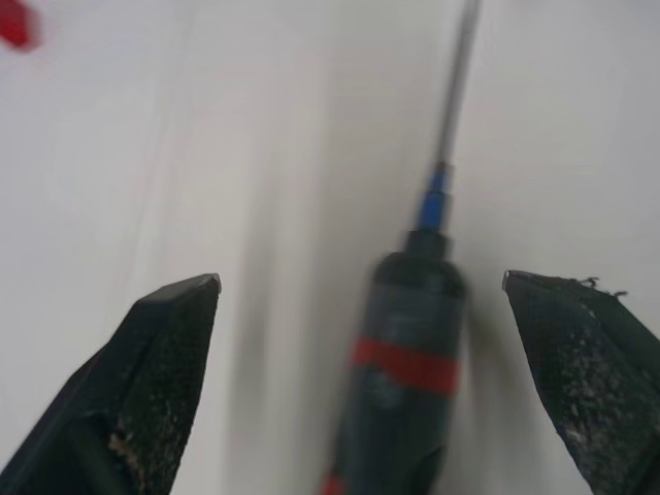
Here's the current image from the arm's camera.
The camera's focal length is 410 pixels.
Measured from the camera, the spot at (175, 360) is 7.2 centimeters away.
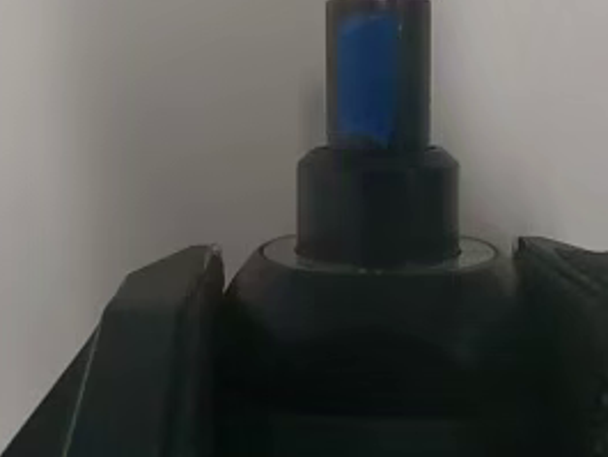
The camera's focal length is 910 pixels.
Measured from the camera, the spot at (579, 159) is 10.6 centimeters away.
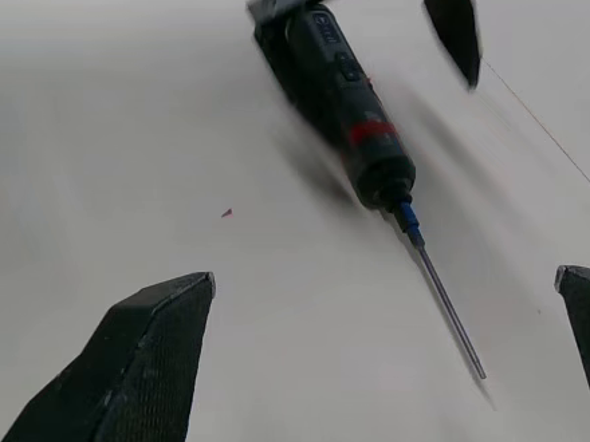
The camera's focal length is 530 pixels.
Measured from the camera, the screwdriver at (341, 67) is 29.6 centimeters away.
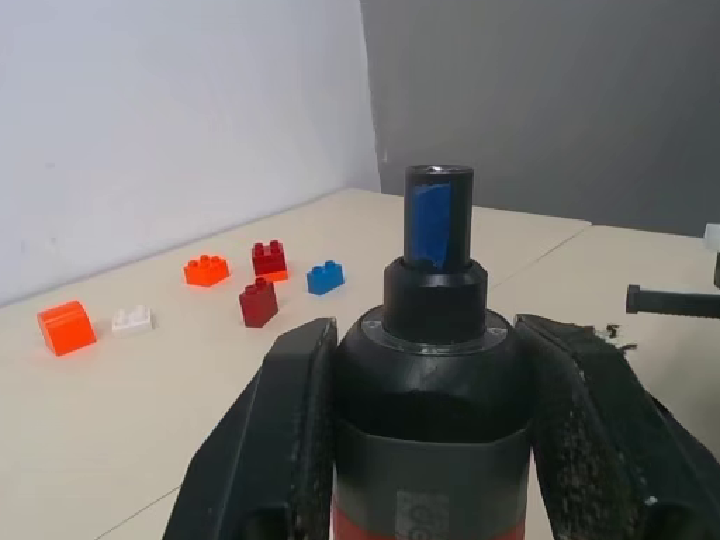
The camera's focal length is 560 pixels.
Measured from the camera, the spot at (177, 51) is 66.7 centimeters away.
